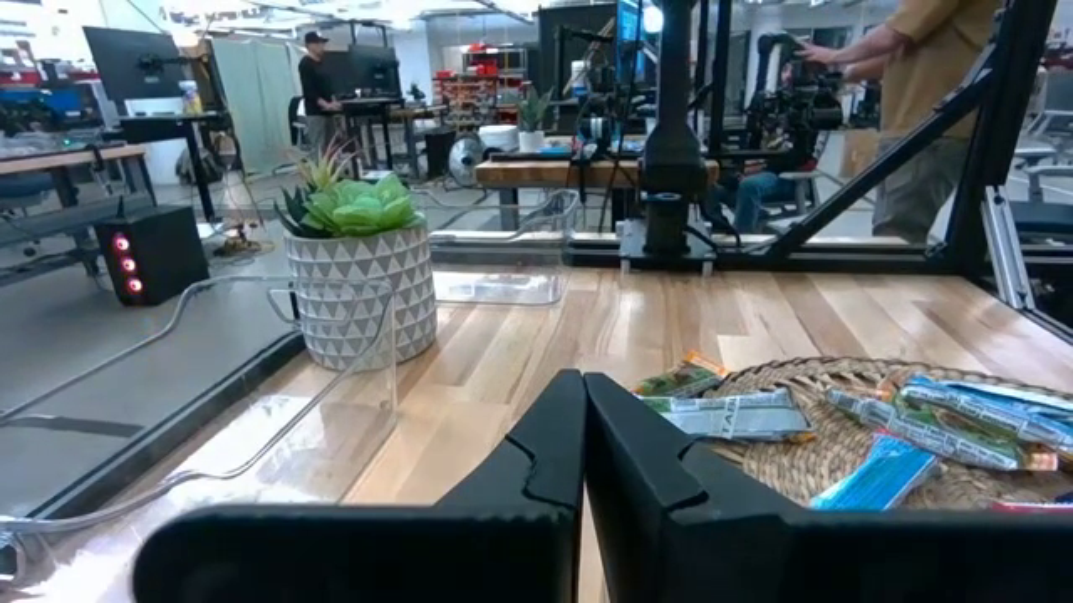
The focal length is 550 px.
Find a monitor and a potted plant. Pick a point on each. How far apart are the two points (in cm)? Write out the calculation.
Monitor: pixel (136, 56), depth ≈ 371.8 cm
Potted plant: pixel (356, 226), depth ≈ 46.5 cm
Difference in the image plane ≈ 311.9 cm
Depth difference = 371.8 - 46.5 = 325.3 cm
Distance = √(difference in the image plane² + depth difference²) = √(311.9² + 325.3²) = 450.7 cm
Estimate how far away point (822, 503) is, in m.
0.297
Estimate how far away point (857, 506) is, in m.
0.289
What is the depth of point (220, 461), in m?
0.386
